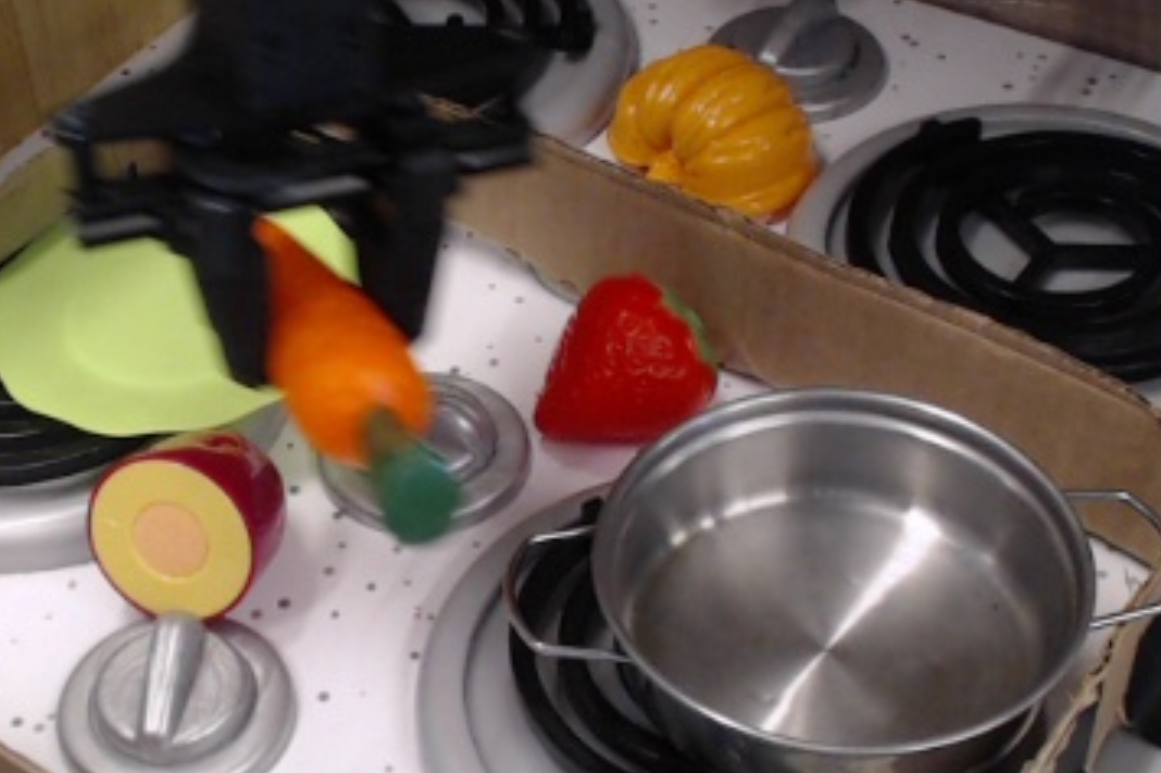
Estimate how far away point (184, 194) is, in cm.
39.6
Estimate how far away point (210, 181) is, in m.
0.398
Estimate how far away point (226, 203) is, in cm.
39.8
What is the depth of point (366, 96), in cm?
39.6
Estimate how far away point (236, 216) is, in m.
0.401
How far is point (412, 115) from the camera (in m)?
0.410
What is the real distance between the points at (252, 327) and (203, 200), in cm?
3.4
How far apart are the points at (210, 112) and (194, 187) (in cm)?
1.6
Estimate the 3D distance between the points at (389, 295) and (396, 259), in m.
0.009
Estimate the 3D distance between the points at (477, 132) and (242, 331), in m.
0.065
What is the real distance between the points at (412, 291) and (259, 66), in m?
0.064
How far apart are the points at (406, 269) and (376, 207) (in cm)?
1.4
